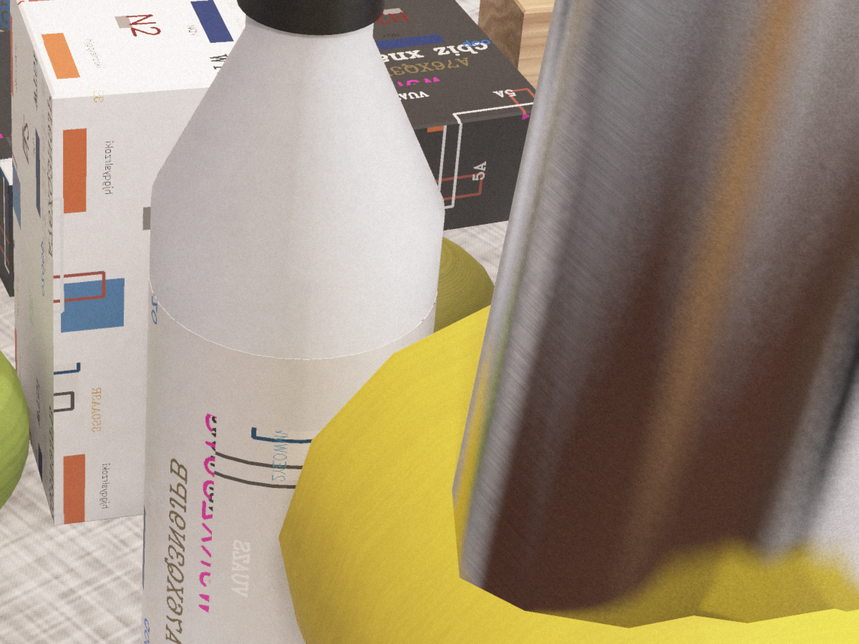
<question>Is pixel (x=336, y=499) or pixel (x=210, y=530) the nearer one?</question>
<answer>pixel (x=336, y=499)</answer>
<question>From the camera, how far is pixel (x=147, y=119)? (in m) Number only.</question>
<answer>0.582</answer>
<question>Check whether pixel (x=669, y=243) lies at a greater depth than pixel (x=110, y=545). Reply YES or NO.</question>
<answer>NO.</answer>
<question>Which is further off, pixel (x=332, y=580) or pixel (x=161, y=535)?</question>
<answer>pixel (x=161, y=535)</answer>
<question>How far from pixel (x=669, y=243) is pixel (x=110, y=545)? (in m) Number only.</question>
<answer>0.313</answer>
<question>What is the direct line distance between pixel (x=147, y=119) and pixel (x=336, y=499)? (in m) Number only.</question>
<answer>0.164</answer>
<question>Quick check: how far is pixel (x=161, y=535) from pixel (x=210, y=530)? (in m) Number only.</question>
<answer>0.019</answer>
